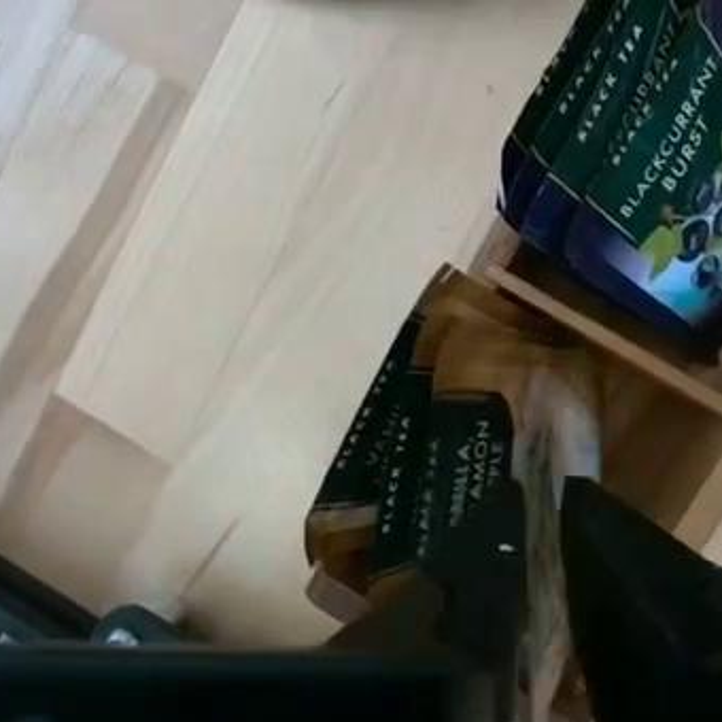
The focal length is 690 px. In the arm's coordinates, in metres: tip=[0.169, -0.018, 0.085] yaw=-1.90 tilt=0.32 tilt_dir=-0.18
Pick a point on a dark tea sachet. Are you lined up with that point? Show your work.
Dark tea sachet: at (449, 472)
Going straight down, the gripper lands at: (507, 442)
Offset right in the image ~ -0.012 m
Offset up in the image ~ 0.002 m
Image right, in the arm's axes = (cos(yaw), sin(yaw)) = (cos(-1.90), sin(-1.90)) = (-0.323, -0.946)
Image up, in the arm's axes = (-sin(yaw), cos(yaw)) = (0.946, -0.323)
Move = offset right * image right + offset up * image up = -0.012 * (-0.323, -0.946) + 0.002 * (0.946, -0.323) = (0.006, 0.011) m
New position = tip + move = (0.169, -0.018) + (0.006, 0.011) = (0.175, -0.007) m
Length of the move = sqrt(0.006**2 + 0.011**2) = 0.013 m
Lined up (within 0.02 m)? 0.013 < 0.02, so yes
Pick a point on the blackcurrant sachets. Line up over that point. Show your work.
Blackcurrant sachets: at (684, 173)
Going straight down, the gripper lands at: (507, 442)
Offset right in the image ~ 0.038 m
Offset up in the image ~ 0.066 m
Image right, in the arm's axes = (cos(yaw), sin(yaw)) = (cos(-1.90), sin(-1.90)) = (-0.323, -0.946)
Image up, in the arm's axes = (-sin(yaw), cos(yaw)) = (0.946, -0.323)
Move = offset right * image right + offset up * image up = 0.038 * (-0.323, -0.946) + 0.066 * (0.946, -0.323) = (0.050, -0.057) m
New position = tip + move = (0.169, -0.018) + (0.050, -0.057) = (0.219, -0.075) m
Length of the move = sqrt(0.050**2 + (-0.057)**2) = 0.076 m
Lined up to begin with (within 0.02 m)? 0.076 >= 0.02, so no
